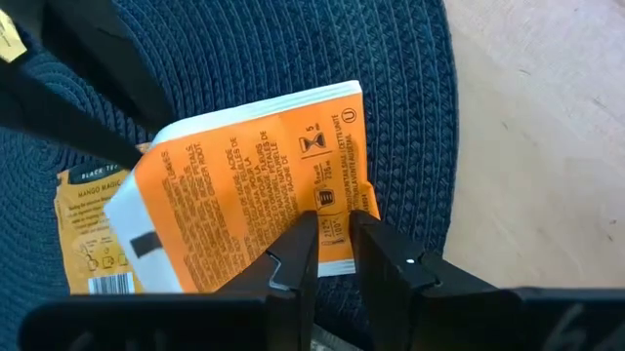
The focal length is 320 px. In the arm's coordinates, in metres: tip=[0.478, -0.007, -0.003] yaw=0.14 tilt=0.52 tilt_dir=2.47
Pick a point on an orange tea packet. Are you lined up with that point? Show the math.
Orange tea packet: pixel (264, 204)
Going straight down, the gripper lands at: (341, 226)
Error right in the image ≈ -0.019 m
Error up in the image ≈ 0.009 m
Image right, in the arm's axes = (cos(yaw), sin(yaw)) = (cos(0.14), sin(0.14)) = (0.990, 0.140)
Image up, in the arm's axes = (-sin(yaw), cos(yaw)) = (-0.140, 0.990)
Move = error right * image right + error up * image up = -0.019 * (0.990, 0.140) + 0.009 * (-0.140, 0.990) = (-0.020, 0.006) m
Goal = tip + move = (0.478, -0.007) + (-0.020, 0.006) = (0.458, -0.001) m
Distance to move = sqrt((-0.020)^2 + 0.006^2) = 0.021 m
Lined up (within 0.02 m)? 0.021 >= 0.02, so no
